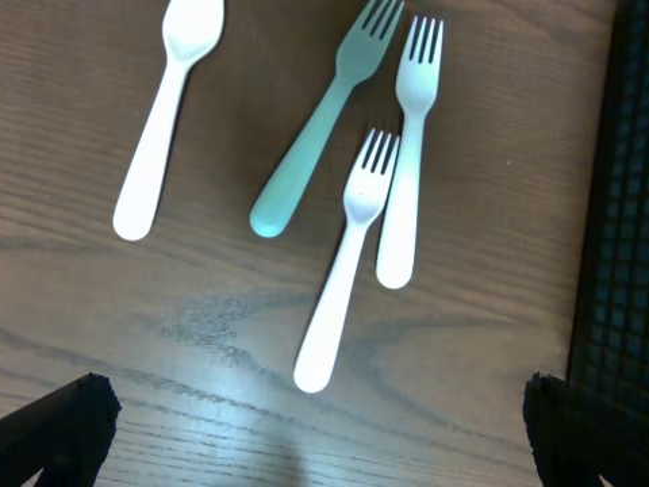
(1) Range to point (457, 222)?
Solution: 27.5 centimeters
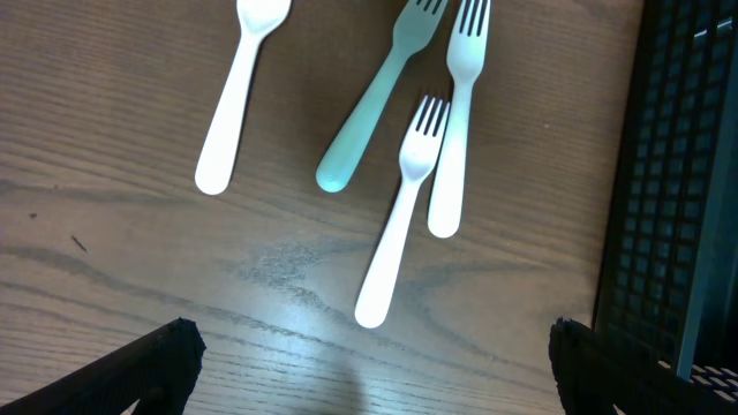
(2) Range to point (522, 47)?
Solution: 25.9 centimeters
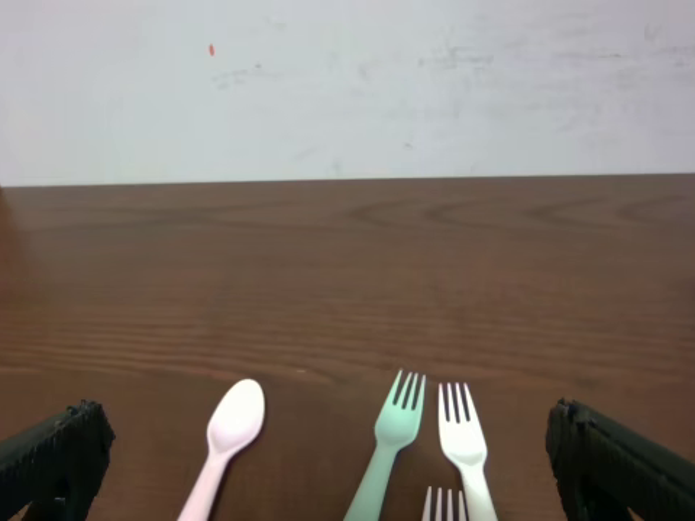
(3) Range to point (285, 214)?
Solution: 53.8 centimeters
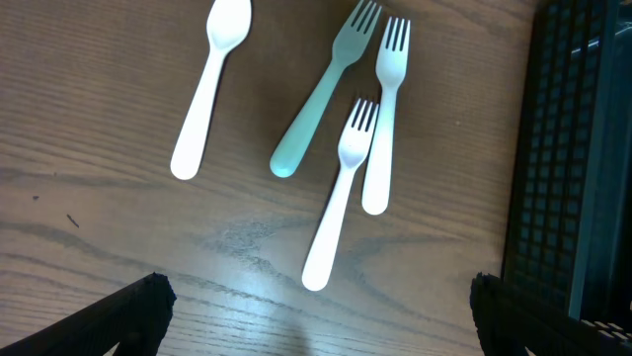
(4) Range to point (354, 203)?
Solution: 27.1 centimeters
